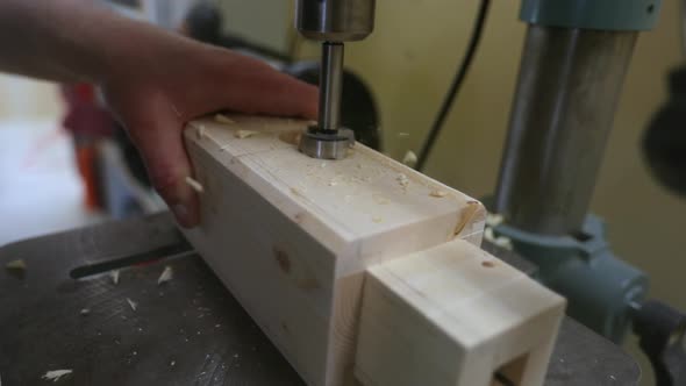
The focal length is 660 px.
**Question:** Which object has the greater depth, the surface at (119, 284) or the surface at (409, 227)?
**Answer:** the surface at (119, 284)

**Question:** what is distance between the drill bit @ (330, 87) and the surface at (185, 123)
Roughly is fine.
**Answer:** 5 inches

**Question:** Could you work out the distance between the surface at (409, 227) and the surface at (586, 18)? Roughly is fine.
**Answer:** 10 inches

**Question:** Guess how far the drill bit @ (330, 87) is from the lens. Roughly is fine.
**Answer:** 17 inches

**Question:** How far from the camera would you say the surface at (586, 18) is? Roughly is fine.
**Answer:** 19 inches

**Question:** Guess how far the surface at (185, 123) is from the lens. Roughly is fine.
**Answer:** 19 inches

